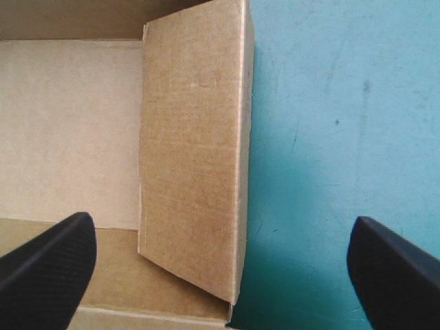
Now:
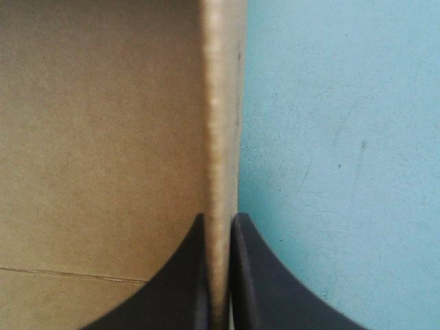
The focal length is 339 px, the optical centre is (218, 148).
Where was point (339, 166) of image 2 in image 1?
[336, 122]
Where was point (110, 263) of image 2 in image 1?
out of view
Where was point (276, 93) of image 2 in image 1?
hidden
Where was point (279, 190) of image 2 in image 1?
[263, 167]
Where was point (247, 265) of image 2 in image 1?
on the gripper
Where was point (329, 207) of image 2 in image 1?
[330, 179]
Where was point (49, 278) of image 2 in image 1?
out of view
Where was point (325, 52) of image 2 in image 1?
out of view
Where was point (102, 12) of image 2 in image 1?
out of view
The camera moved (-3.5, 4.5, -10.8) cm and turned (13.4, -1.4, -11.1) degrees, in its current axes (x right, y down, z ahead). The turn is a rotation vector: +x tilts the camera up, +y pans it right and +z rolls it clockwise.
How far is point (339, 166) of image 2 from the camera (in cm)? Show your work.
Same point in image 1: (336, 122)
Lens distortion: small
Without the rotation = (336, 122) rotated by (-13.4, 1.4, 11.1) degrees = (343, 226)
Parallax in y = 226 − 166 = 60 px
Pixels from centre = 226 − 148 = 78 px
Depth = (focal length × move down − pixels from centre × move ahead) / parallax = (339 × 4.5 − 78 × (-10.8)) / 60 = (1525.5 − (-842.4)) / 60 = 2367.9 / 60 = 39.5 cm
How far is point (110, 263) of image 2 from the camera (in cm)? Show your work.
Same point in image 1: out of view, so can't triangulate
Depth by eye ≈ 19.5 cm
